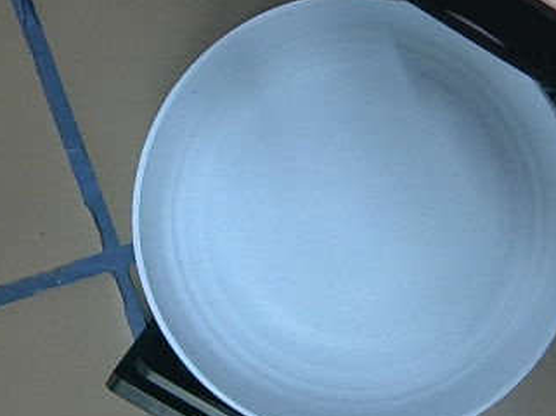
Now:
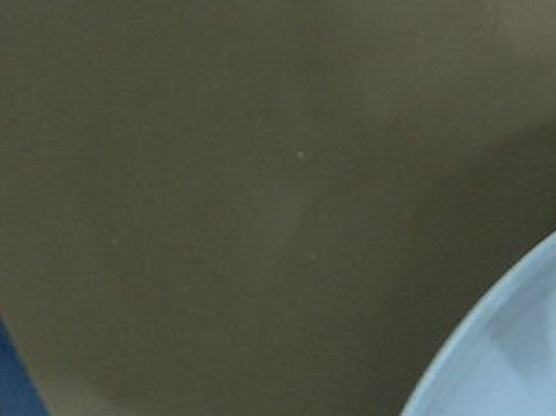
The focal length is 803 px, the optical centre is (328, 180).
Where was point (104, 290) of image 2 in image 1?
[97, 47]
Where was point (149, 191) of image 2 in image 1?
[120, 3]
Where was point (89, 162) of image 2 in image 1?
out of view
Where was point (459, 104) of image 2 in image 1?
out of view
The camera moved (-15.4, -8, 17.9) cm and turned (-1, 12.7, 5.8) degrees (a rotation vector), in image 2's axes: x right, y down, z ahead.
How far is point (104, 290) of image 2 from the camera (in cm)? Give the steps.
In image 1: (97, 47)
Lens distortion: small
Corrected for the turn = (97, 47) rotated by (1, -12.7, -5.8) degrees = (-128, 55)
Parallax in y = 55 - 290 = -235 px
Pixels from centre = 55 - 180 = -125 px
Depth = (focal length * move down - pixels from centre * move ahead) / parallax = (803 * (-8) - (-125) * 17.9) / (-235) = (-6424 - (-2237.5)) / (-235) = -4186.5 / (-235) = 17.8 cm
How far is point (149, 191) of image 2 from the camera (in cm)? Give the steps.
In image 1: (120, 3)
Lens distortion: small
Corrected for the turn = (120, 3) rotated by (1, -12.7, -5.8) degrees = (-106, 5)
Parallax in x = -106 - 149 = -255 px
Pixels from centre = -106 - 328 = -434 px
Depth = (focal length * move right - pixels from centre * move ahead) / parallax = (803 * (-15.4) - (-434) * 17.9) / (-255) = (-12366.2 - (-7768.6)) / (-255) = -4597.6 / (-255) = 18.0 cm
